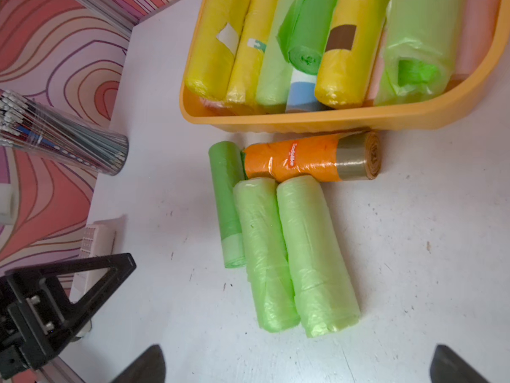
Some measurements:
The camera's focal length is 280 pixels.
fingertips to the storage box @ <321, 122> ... Right: 1 inch, up: 1 inch, forward: 8 inches.
